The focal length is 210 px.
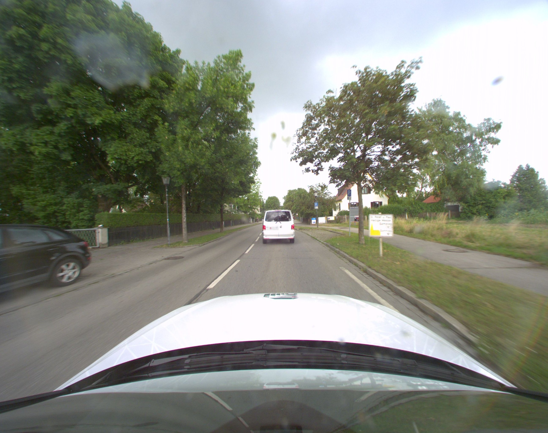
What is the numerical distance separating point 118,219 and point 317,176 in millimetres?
12413

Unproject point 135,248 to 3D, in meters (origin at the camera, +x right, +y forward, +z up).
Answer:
(-8.22, 11.84, -1.87)

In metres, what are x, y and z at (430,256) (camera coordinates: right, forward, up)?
(5.30, 7.11, -1.40)

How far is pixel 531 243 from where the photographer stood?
7427mm

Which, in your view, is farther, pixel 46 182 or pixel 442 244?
pixel 46 182

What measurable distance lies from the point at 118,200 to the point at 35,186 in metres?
4.85

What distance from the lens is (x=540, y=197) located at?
2628 cm

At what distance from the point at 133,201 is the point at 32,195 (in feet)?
26.4

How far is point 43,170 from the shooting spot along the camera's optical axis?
41.0ft

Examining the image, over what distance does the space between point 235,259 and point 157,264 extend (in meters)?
2.75

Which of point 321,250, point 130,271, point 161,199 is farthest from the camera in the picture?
point 161,199

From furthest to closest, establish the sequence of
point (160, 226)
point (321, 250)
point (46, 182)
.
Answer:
1. point (160, 226)
2. point (46, 182)
3. point (321, 250)

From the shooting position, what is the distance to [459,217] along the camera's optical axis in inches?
1146

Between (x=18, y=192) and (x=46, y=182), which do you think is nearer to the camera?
(x=18, y=192)

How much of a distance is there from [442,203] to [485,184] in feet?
16.9

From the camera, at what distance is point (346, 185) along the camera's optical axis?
37.3 feet

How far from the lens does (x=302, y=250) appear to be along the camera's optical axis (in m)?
9.40

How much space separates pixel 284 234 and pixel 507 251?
8.63m

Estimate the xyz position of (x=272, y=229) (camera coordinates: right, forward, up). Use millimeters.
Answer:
(-279, 11078, -734)

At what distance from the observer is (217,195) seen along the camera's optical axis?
25.7 meters

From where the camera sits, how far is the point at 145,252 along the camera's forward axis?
10221mm

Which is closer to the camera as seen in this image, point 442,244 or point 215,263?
point 215,263

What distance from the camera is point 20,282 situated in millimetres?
4233
